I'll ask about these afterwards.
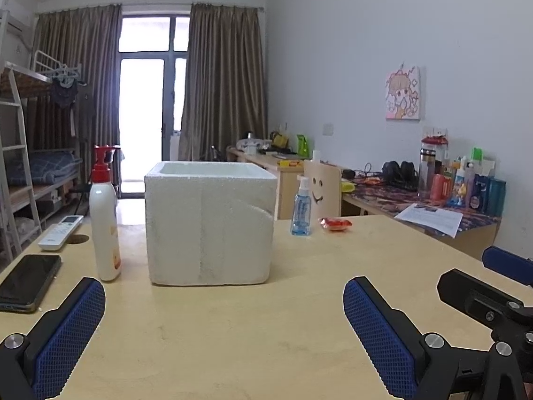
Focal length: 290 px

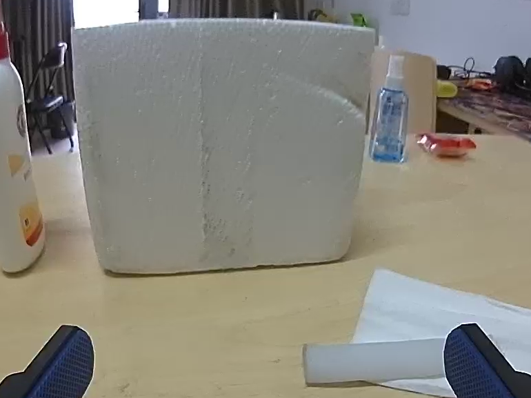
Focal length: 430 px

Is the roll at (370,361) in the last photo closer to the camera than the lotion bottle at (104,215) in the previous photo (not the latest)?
yes
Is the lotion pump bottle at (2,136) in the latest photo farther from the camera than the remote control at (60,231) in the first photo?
no
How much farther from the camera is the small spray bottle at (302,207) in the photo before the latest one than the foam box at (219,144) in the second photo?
0.378 metres
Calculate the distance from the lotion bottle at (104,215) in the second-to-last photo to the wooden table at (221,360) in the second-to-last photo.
approximately 0.249 metres
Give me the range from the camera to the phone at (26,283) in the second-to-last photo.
approximately 0.338 metres
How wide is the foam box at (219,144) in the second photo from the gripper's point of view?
approximately 0.175 metres
